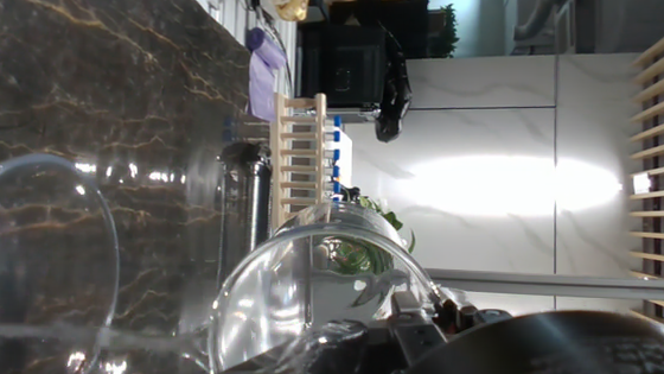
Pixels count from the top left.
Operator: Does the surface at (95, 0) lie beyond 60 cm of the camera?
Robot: no
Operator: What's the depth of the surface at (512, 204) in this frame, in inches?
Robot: 153.0 in
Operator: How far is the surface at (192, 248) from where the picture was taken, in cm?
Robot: 61.0 cm
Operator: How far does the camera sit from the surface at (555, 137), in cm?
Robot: 387.4 cm
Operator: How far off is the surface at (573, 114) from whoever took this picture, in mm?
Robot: 3867 mm
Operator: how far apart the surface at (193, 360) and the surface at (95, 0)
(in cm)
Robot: 39.9 cm
